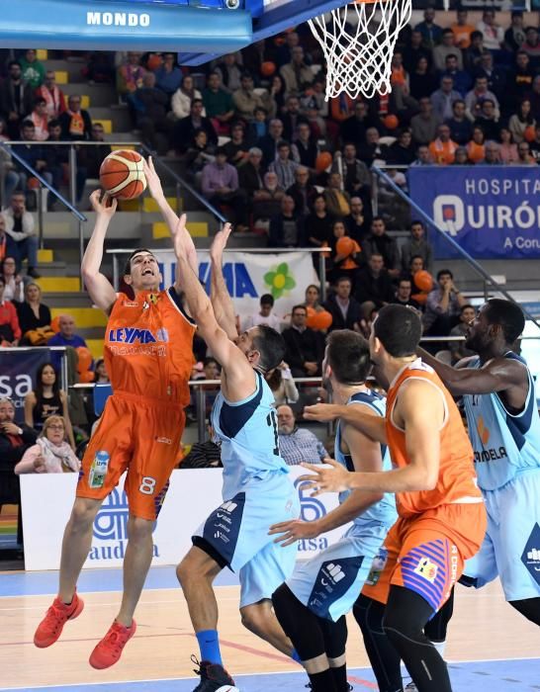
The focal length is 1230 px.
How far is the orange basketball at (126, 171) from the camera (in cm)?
699.6
